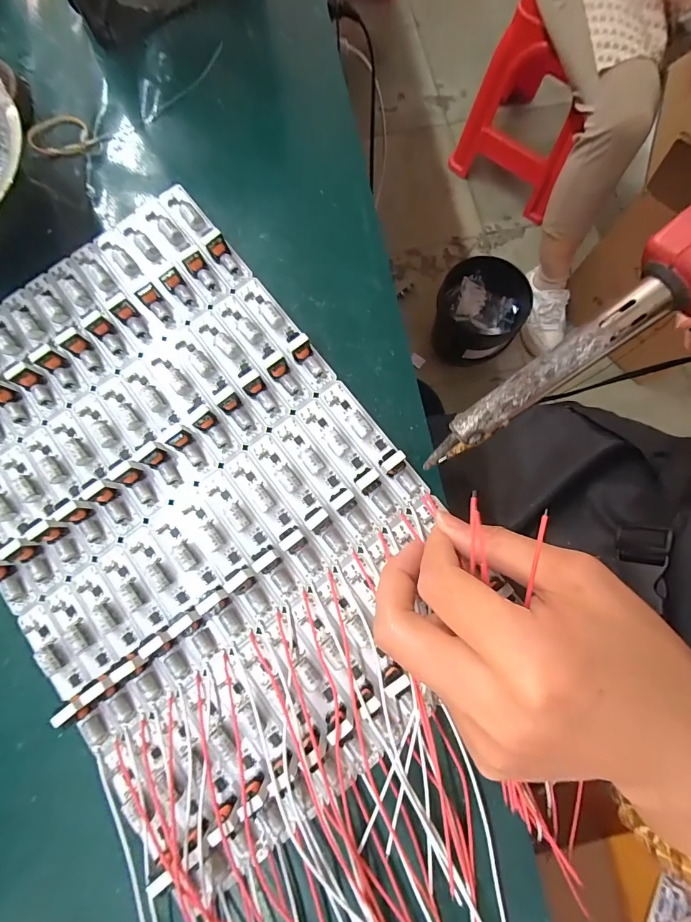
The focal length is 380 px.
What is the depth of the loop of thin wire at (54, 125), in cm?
23.8
